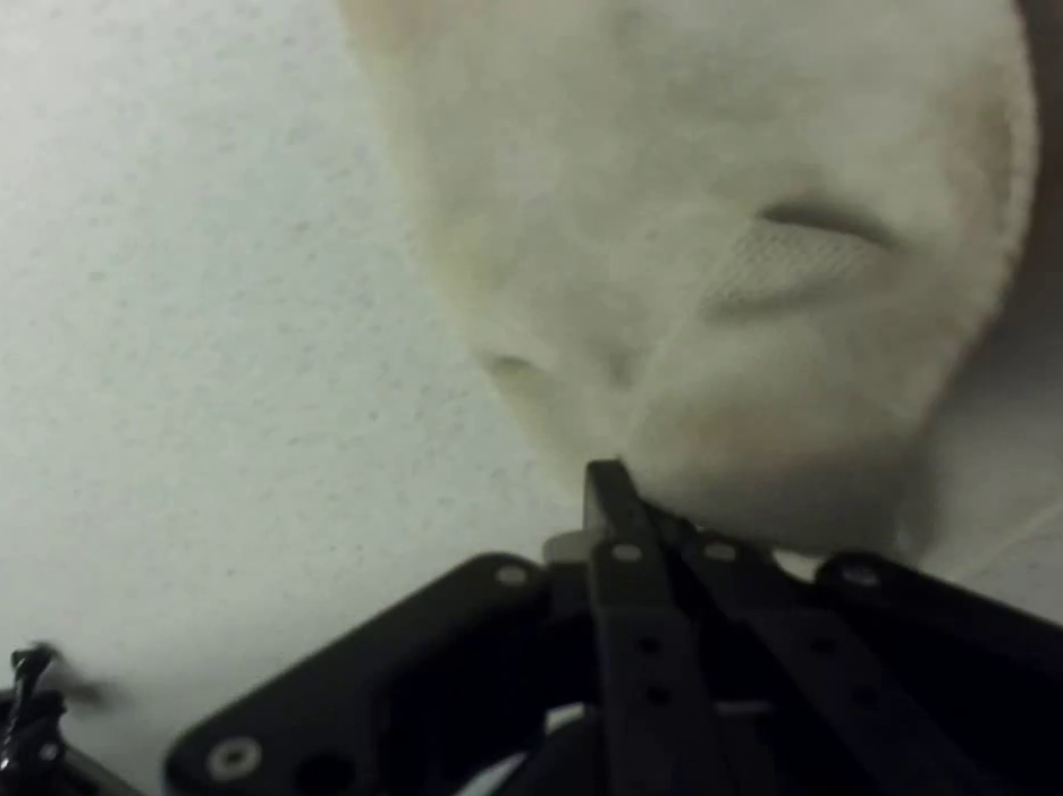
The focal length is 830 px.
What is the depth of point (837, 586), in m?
0.118
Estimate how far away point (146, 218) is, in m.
0.227
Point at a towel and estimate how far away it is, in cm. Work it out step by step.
Location: (718, 177)
Edges: (431, 276), (1011, 276)
Size in pixels = 1011 - 431 = 580 px
True size: about 12.2 cm
Distance from the camera = focal length * true size / size in pixels = 830 * 12.2 / 580 = 17.5 cm
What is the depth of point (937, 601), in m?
0.113
